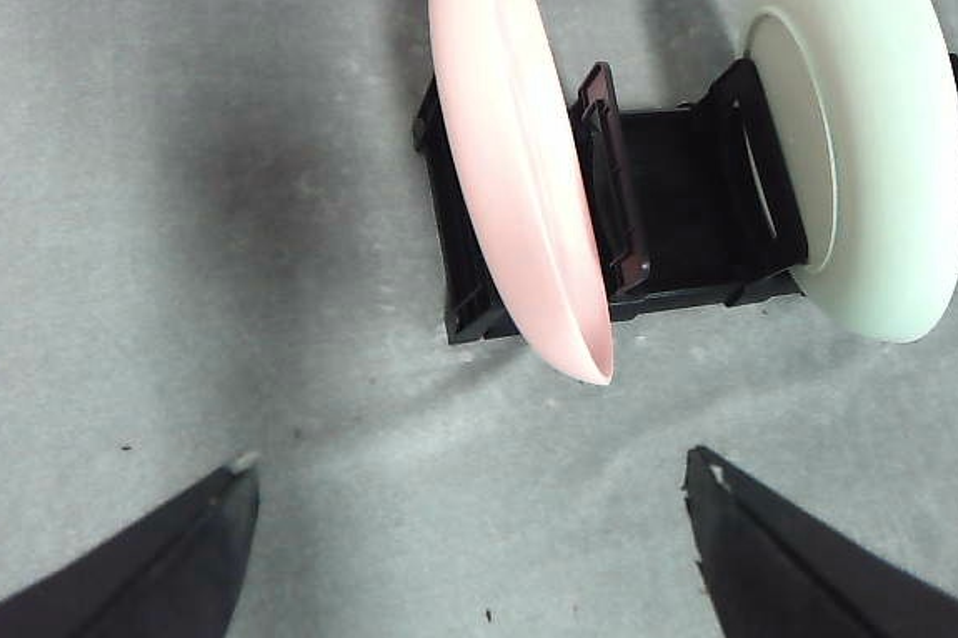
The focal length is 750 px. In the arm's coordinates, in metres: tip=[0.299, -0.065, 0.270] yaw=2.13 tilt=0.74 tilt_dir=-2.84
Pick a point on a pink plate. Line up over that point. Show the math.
Pink plate: at (497, 75)
Where the gripper would land: (358, 537)
Offset right in the picture ≈ 0.021 m
Offset up in the picture ≈ 0.126 m
Picture right, in the arm's axes = (cos(yaw), sin(yaw)) = (cos(2.13), sin(2.13)) = (-0.531, 0.848)
Picture up, in the arm's axes = (-sin(yaw), cos(yaw)) = (-0.848, -0.531)
Move = offset right × picture right + offset up × picture up = 0.021 × (-0.531, 0.848) + 0.126 × (-0.848, -0.531) = (-0.118, -0.049) m
New position = tip + move = (0.299, -0.065) + (-0.118, -0.049) = (0.181, -0.114) m
Distance to move = √((-0.118)² + (-0.049)²) = 0.128 m
Lined up before moving (within 0.02 m)? 0.128 ≥ 0.02, so no
